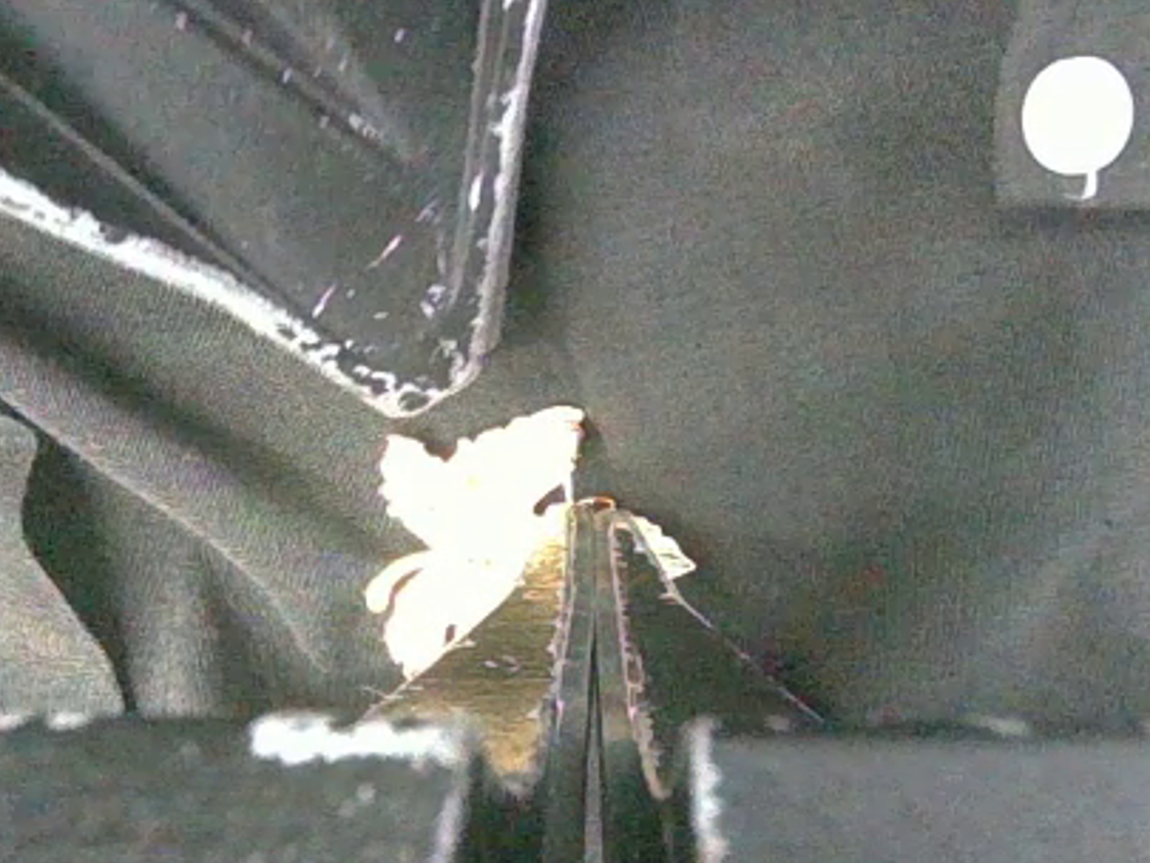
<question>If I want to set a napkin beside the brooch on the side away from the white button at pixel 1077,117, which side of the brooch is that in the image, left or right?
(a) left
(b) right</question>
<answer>(a)</answer>
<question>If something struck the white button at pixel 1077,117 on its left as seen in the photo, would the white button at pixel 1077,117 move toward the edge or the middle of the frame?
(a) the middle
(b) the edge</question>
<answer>(b)</answer>
